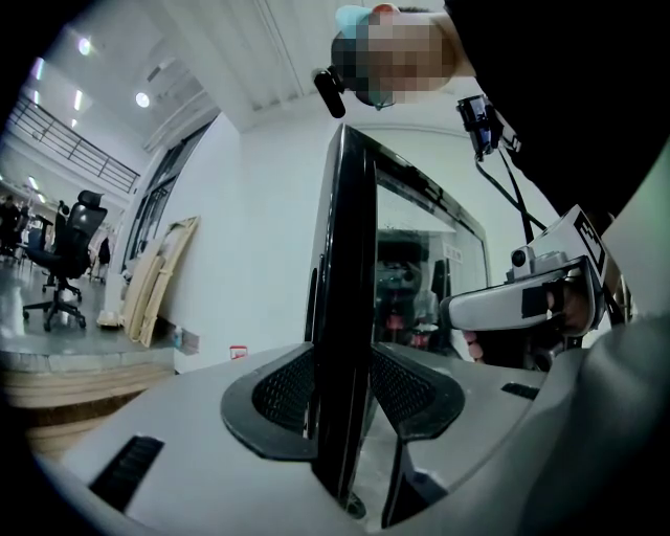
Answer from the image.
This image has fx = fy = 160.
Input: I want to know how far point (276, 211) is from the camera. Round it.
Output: Maybe 104 centimetres.
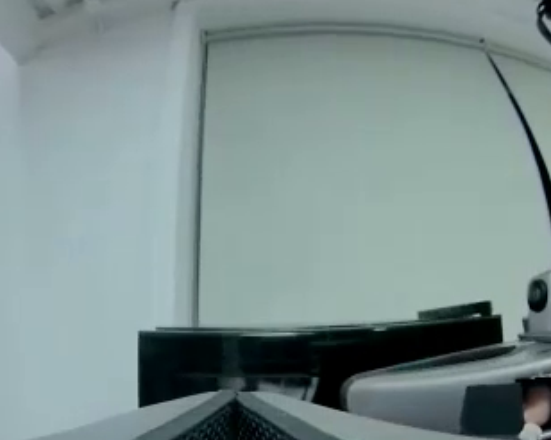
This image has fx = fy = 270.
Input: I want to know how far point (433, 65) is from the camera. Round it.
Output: Maybe 142 centimetres.
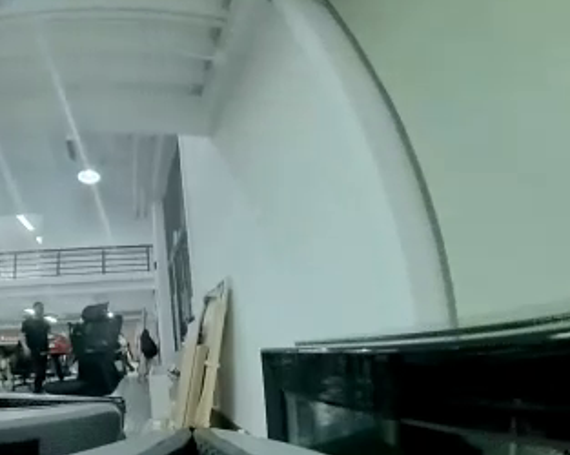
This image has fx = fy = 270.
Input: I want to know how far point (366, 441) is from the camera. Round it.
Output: Maybe 18 centimetres.
